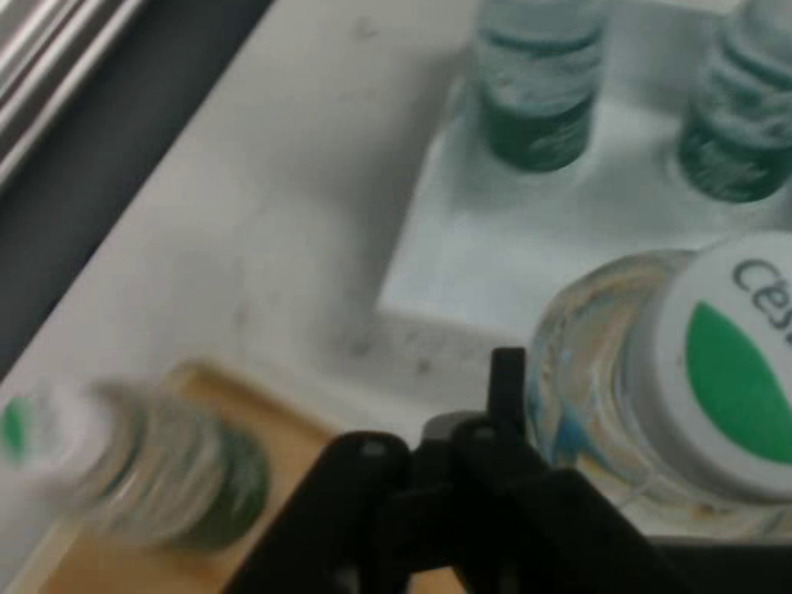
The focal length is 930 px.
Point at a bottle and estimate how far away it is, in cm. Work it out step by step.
Location: (141, 464)
Edge pixels: (112, 536), (151, 390)
Apparent span = sqrt((151 - 112)**2 + (536 - 390)**2) = 151 px
True span ~ 5.0 cm
Depth = focal length * true span / apparent span = 930 * 5.0 / 151 = 30.8 cm
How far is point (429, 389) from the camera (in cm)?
48.2
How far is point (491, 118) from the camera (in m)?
0.453
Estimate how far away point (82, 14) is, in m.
0.537
